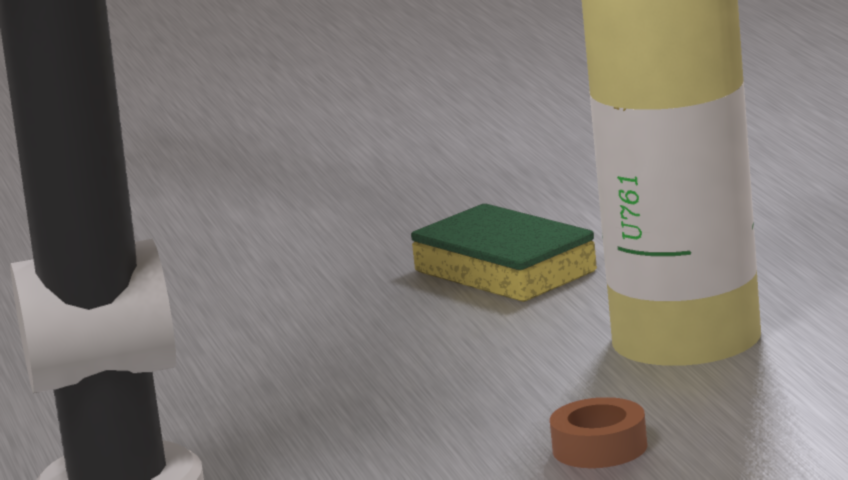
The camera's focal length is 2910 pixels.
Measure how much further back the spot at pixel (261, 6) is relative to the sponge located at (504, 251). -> 0.7 m.
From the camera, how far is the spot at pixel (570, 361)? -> 1.7 m.
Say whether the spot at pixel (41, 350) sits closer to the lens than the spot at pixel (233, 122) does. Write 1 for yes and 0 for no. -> 1
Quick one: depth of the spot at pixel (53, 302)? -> 1.5 m.
